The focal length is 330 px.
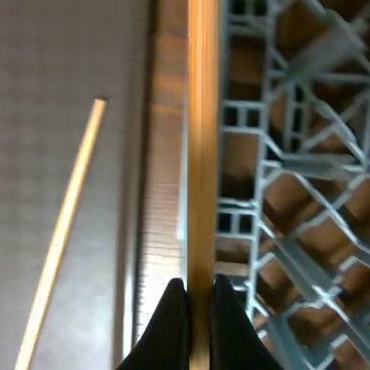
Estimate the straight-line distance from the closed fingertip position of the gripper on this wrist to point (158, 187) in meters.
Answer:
0.137

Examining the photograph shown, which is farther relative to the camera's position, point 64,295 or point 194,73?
point 64,295

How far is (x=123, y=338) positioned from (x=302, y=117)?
7.75 inches

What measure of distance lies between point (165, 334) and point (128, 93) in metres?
0.183

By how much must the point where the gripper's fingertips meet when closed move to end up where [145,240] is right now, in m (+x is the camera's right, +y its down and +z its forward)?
(-0.029, 0.003, 0.137)

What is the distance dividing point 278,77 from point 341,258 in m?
0.130

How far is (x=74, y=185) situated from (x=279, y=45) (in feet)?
0.541

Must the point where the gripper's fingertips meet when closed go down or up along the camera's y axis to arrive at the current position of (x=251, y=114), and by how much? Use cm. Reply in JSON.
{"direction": "up", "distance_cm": 8.0}

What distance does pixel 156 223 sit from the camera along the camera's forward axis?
0.753 ft

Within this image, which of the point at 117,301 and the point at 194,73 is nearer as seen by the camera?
the point at 194,73

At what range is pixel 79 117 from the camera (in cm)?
22.7

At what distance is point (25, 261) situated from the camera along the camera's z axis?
0.240 metres

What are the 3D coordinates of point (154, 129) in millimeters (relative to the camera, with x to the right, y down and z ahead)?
(-20, -37, 223)

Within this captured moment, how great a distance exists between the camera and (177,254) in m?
0.231

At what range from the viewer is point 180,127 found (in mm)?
221

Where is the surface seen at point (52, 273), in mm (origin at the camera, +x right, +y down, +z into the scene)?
(-94, 63, 240)

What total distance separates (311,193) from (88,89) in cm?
16.4

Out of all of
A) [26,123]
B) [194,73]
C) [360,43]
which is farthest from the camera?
[26,123]

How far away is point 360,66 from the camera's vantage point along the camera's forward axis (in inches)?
8.15

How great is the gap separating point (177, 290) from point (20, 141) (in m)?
0.192

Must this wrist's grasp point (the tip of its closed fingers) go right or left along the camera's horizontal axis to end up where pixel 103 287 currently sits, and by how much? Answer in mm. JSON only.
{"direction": "left", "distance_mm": 60}

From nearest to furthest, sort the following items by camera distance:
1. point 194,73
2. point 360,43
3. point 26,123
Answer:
point 194,73, point 360,43, point 26,123

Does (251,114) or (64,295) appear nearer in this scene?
(251,114)

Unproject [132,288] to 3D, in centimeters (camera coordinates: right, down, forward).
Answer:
(-3.7, 7.3, 23.6)

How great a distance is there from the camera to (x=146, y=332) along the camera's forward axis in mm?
66

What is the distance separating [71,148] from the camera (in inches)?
9.03

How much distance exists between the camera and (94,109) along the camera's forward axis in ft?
0.740
